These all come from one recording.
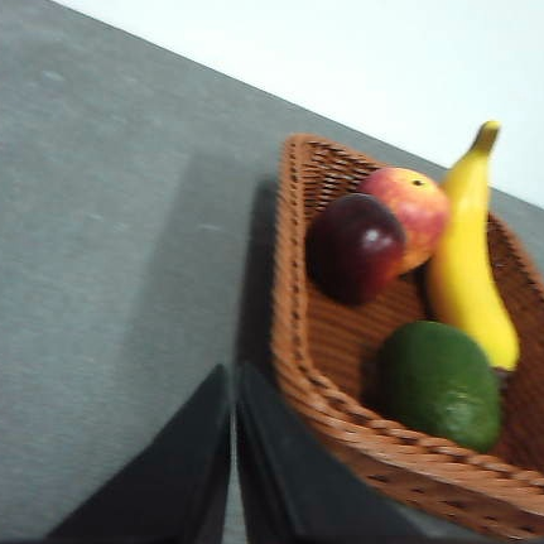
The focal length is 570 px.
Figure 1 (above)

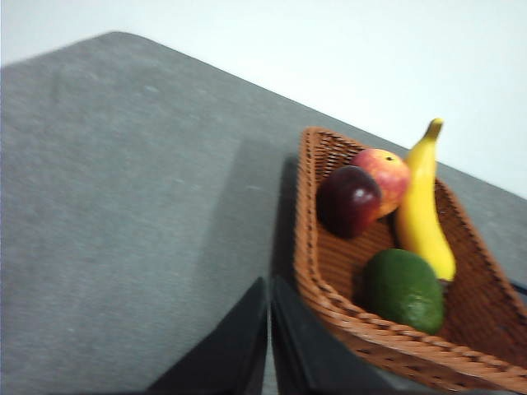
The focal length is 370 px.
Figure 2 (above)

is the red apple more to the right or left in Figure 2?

Right

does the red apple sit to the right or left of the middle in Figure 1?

Right

